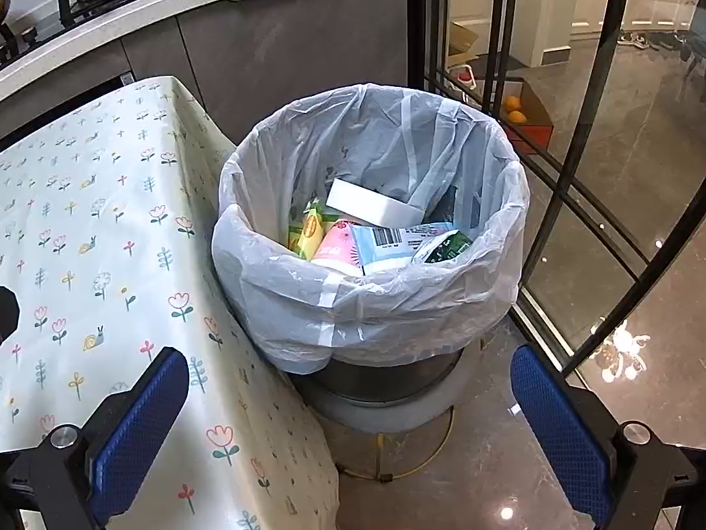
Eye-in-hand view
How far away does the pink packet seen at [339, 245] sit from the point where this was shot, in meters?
0.406
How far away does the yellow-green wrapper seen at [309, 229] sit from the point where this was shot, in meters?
0.425
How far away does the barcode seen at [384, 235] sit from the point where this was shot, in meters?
0.401
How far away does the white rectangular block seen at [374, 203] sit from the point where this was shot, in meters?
0.402
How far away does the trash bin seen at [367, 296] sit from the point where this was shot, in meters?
0.236
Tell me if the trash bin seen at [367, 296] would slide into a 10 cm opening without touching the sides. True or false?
false
